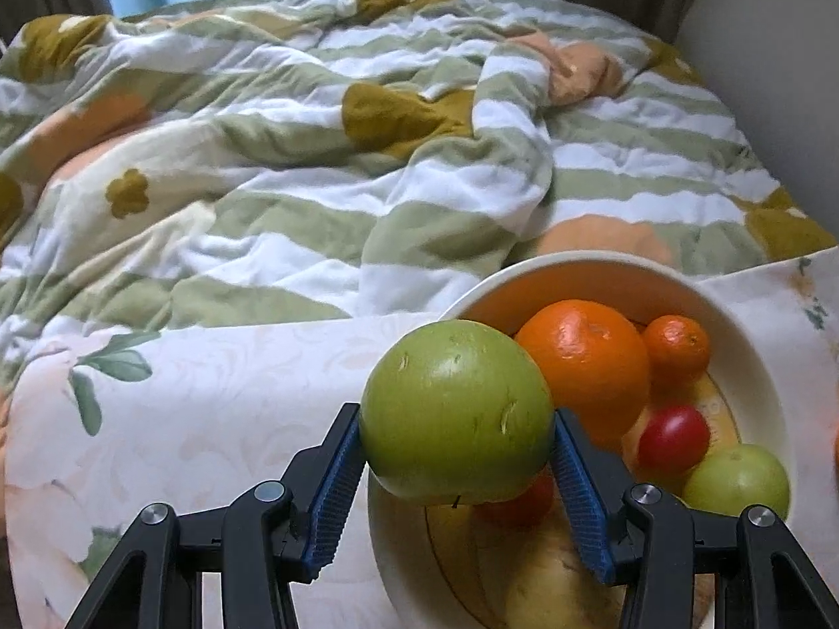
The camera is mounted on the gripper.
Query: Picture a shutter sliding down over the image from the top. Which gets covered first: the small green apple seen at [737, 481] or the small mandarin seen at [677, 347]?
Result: The small mandarin
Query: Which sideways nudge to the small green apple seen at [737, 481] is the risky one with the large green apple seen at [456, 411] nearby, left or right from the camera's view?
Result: Left
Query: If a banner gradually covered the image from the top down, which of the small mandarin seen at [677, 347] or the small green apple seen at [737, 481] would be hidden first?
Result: The small mandarin
